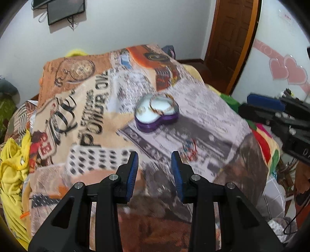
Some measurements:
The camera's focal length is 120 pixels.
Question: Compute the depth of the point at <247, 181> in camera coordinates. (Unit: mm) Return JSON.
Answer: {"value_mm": 161}

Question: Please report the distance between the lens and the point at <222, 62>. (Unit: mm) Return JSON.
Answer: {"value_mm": 1545}

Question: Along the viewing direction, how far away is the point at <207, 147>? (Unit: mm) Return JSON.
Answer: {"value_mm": 222}

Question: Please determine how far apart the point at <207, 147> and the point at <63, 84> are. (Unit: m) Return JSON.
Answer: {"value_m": 0.567}

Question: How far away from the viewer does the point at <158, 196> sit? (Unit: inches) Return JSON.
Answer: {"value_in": 5.7}

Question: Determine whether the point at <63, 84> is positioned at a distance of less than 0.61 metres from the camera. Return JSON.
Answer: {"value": true}

